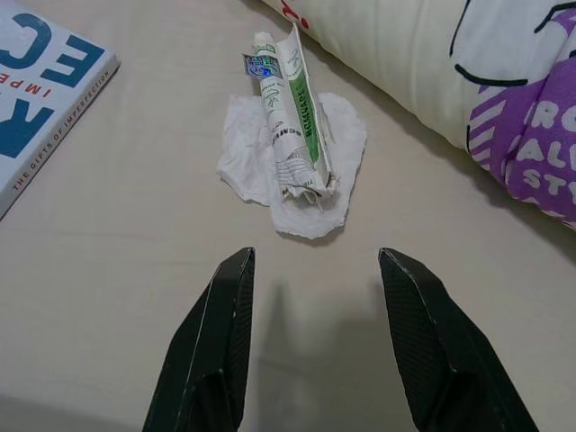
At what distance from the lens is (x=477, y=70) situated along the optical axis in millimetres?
157

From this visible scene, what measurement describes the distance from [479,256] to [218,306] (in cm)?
13.8

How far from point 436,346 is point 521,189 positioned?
12.5 cm

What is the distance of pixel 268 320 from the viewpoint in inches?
6.50

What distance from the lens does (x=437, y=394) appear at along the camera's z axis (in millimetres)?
72

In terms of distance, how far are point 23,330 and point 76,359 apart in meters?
0.03

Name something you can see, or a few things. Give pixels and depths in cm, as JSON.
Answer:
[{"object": "crumpled white tissue", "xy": [243, 152], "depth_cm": 20.8}]

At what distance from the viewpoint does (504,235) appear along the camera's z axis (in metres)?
0.17

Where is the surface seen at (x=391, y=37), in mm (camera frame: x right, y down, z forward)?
(50, -90, 186)

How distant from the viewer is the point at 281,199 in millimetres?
189

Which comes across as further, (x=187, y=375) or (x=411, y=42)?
(x=411, y=42)

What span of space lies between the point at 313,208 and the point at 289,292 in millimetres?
42

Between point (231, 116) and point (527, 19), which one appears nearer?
point (527, 19)

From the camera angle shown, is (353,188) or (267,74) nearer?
(353,188)

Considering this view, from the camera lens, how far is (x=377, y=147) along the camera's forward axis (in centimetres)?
20.7

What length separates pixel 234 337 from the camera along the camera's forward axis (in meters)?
0.08

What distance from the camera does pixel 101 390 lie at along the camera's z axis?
0.522 ft

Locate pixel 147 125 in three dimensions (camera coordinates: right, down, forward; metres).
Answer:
(-0.094, -0.057, 0.235)
